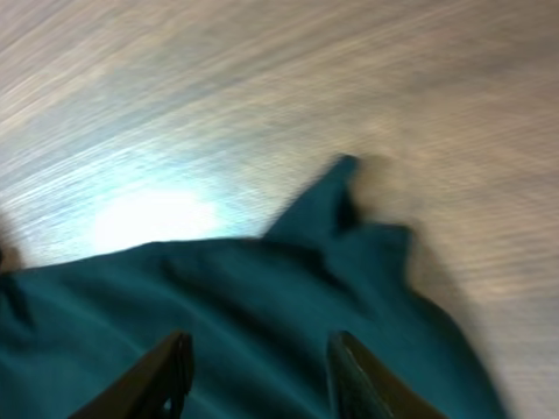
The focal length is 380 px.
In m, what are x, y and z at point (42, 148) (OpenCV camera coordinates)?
(-0.203, -0.052, 0.311)

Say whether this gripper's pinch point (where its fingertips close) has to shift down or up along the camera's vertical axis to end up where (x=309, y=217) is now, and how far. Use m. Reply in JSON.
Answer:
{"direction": "up", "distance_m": 0.030}

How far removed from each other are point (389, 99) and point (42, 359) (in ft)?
1.051

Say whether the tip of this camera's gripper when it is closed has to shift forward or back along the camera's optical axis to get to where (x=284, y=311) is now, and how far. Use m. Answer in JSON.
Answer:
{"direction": "forward", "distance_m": 0.117}

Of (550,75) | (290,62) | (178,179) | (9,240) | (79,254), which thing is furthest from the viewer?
(9,240)

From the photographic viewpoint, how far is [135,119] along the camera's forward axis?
0.268 metres

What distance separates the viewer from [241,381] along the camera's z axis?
22.0 centimetres

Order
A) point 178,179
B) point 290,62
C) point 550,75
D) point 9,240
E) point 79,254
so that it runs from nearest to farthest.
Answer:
point 550,75
point 290,62
point 178,179
point 79,254
point 9,240

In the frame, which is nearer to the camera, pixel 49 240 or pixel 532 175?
pixel 532 175

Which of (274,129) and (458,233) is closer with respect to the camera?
(458,233)

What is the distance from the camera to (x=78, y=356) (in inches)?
10.96

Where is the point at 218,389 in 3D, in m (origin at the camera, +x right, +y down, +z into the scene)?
(-0.036, 0.106, 0.221)

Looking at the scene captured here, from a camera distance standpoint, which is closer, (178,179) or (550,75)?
(550,75)

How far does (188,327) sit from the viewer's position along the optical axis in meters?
0.235

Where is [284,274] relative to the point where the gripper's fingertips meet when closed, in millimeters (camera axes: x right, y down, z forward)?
(8, 1, 114)

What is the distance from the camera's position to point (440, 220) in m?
0.185

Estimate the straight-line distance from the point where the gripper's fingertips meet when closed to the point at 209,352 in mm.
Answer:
148

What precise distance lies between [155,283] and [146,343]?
0.133ft

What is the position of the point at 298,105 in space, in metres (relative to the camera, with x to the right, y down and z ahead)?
(0.011, -0.060, 0.218)

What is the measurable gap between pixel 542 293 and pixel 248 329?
144 millimetres

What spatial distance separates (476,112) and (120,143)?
0.754 feet

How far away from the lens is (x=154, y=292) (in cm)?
24.8

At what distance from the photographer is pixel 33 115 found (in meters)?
0.319

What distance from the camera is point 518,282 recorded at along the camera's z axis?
0.171 meters

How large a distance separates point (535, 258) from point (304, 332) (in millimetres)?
114

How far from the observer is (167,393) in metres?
0.076

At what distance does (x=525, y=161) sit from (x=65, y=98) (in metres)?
0.322
